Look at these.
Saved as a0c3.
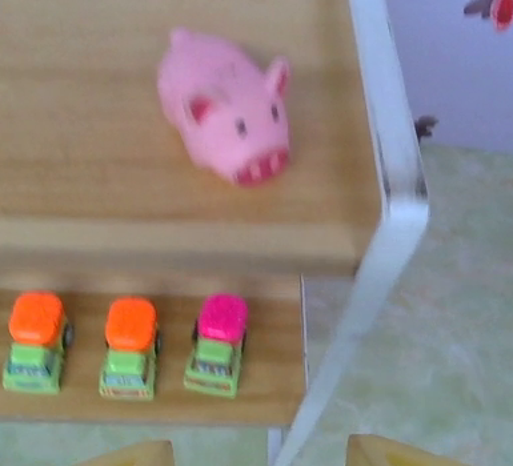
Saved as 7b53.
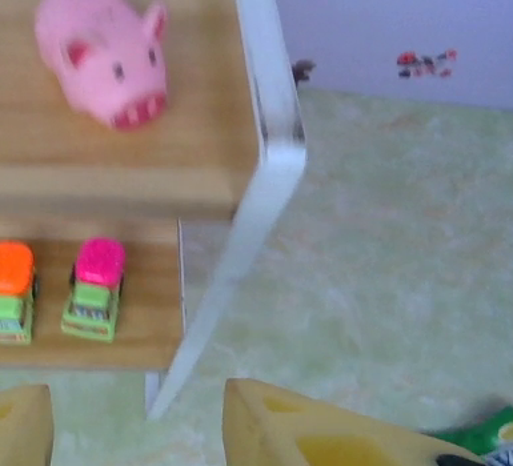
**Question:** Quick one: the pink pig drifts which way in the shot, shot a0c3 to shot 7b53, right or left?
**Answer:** left

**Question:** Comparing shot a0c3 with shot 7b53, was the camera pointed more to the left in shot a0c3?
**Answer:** yes

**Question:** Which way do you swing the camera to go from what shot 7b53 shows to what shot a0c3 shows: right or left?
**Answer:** left

